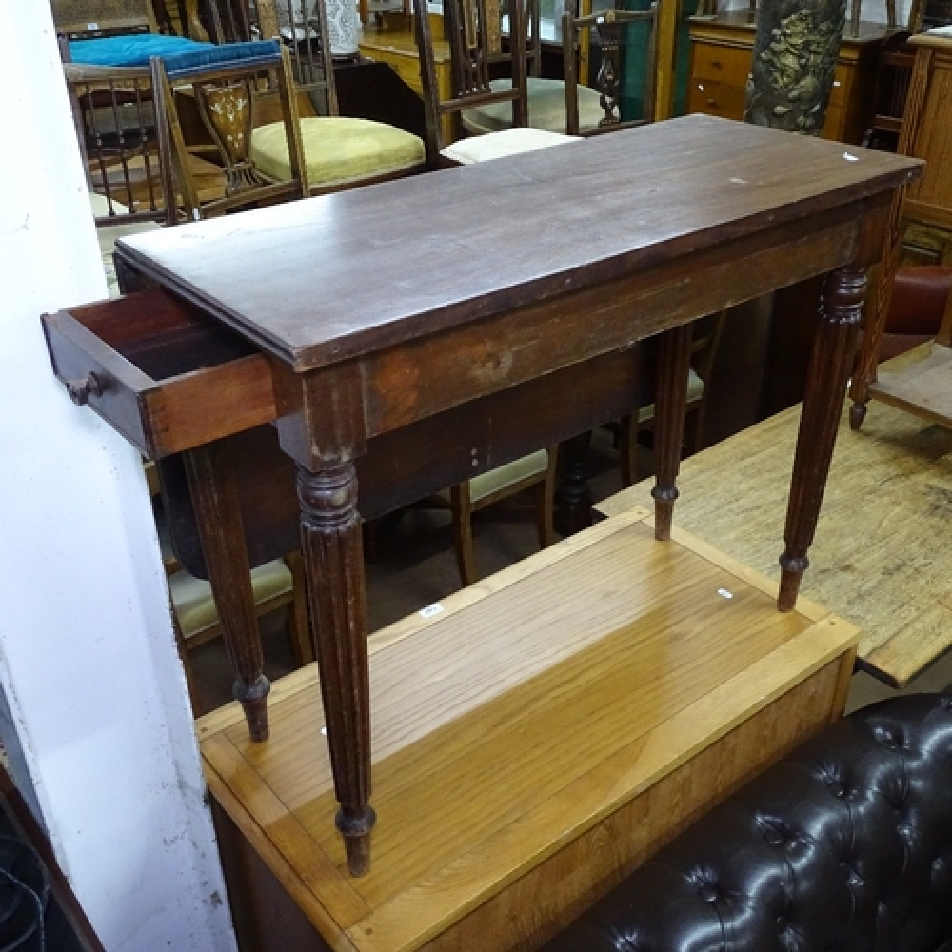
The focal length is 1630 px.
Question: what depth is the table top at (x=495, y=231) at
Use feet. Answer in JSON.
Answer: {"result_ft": 6.3}

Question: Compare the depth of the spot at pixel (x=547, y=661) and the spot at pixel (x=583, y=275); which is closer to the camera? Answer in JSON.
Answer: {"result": "spot at pixel (x=583, y=275)"}

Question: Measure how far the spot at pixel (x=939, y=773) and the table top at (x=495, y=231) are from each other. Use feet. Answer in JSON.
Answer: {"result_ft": 3.5}

